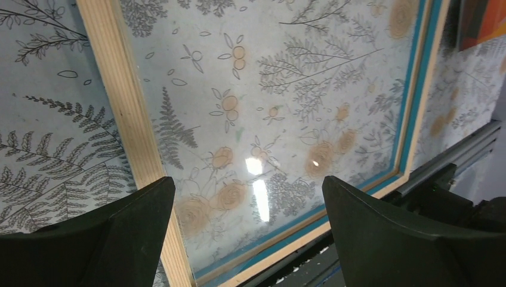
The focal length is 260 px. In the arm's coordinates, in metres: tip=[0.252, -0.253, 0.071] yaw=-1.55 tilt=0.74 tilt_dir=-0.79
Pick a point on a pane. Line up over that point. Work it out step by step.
Pane: at (274, 76)
Where the gripper would land: (207, 146)
Gap right in the image ≈ 0.060 m
Gap up in the image ≈ 0.048 m
Image right, in the arm's axes = (cos(yaw), sin(yaw)) = (cos(-1.55), sin(-1.55)) = (0.021, -1.000)
Image up, in the arm's axes = (-sin(yaw), cos(yaw)) = (1.000, 0.021)
Move = gap right × image right + gap up × image up = 0.060 × (0.021, -1.000) + 0.048 × (1.000, 0.021) = (0.049, -0.059) m
New position = tip + move = (0.252, -0.253) + (0.049, -0.059) = (0.301, -0.312) m
Length of the move = √(0.049² + (-0.059)²) = 0.077 m
Already lined up (within 0.02 m)? 0.077 ≥ 0.02, so no
